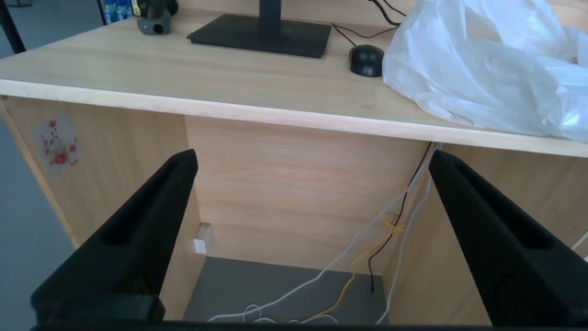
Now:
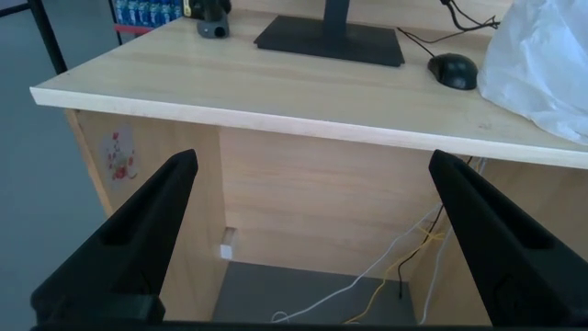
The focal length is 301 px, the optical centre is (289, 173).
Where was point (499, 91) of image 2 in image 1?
[395, 77]
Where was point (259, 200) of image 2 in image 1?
[229, 195]
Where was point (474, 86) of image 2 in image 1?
[380, 74]
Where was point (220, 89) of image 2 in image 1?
[134, 77]
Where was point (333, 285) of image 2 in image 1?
[306, 279]
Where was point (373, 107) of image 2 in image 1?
[269, 91]
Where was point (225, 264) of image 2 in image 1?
[202, 259]
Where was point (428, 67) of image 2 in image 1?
[347, 58]
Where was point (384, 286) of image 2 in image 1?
[354, 279]
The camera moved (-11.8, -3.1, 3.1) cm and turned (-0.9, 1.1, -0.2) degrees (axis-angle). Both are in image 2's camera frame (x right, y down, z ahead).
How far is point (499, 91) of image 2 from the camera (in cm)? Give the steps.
In image 1: (395, 77)
Lens distortion: small
Corrected for the turn = (395, 77) rotated by (0.9, -1.1, 0.2) degrees = (389, 73)
Shift in x = 389 - 499 = -110 px
Pixels from centre = 389 - 289 = 100 px
Depth = (focal length × move right - pixels from centre × move ahead) / shift = (301 × (-11.8) - 100 × 3.1) / (-110) = (-3551.8 - 310) / (-110) = -3861.8 / (-110) = 35.1 cm
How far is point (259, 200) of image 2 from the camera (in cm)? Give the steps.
In image 1: (229, 195)
Lens distortion: small
Corrected for the turn = (229, 195) rotated by (0.9, -1.1, 0.2) degrees = (223, 190)
Shift in x = 223 - 259 = -36 px
Pixels from centre = 223 - 289 = -66 px
Depth = (focal length × move right - pixels from centre × move ahead) / shift = (301 × (-11.8) - (-66) × 3.1) / (-36) = (-3551.8 - (-204.6)) / (-36) = -3347.2 / (-36) = 93.0 cm
